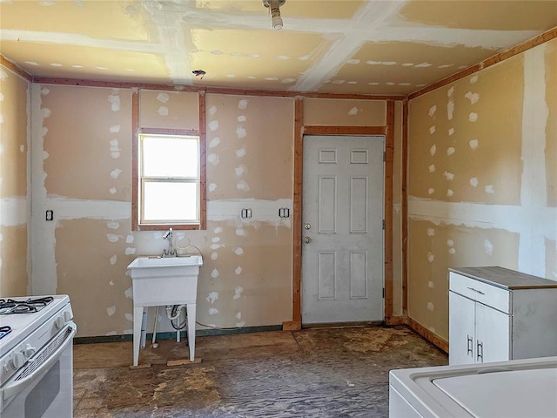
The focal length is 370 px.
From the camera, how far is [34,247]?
3.53 meters

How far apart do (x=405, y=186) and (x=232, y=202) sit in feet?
6.45

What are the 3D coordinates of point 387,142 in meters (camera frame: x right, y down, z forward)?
(1.24, -0.76, 4.15)

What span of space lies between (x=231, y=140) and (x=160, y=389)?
240 centimetres

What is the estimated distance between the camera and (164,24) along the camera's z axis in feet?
7.73

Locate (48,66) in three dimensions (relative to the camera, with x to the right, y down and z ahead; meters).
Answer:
(-2.00, -1.24, 3.19)

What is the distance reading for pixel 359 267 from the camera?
13.6 feet

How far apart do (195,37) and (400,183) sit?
2.73 meters

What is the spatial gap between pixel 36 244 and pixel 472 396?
3835 millimetres

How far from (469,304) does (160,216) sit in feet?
9.63

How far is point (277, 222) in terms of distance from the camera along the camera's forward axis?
13.1 feet

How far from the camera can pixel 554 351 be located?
87.2 inches

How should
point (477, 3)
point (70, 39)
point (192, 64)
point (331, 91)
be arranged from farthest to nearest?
point (331, 91) > point (192, 64) > point (70, 39) > point (477, 3)

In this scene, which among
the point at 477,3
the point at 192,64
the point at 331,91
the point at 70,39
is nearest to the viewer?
the point at 477,3

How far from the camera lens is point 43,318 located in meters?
1.64

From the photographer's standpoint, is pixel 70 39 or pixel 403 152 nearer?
pixel 70 39

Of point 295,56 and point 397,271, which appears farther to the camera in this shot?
point 397,271

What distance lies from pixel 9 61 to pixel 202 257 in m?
2.40

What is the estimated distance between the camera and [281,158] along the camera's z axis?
398 centimetres

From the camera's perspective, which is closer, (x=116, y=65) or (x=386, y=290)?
(x=116, y=65)

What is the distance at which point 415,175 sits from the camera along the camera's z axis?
157 inches

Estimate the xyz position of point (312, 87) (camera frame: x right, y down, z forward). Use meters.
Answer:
(0.36, -1.26, 3.81)

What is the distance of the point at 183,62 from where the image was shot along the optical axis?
3057 millimetres
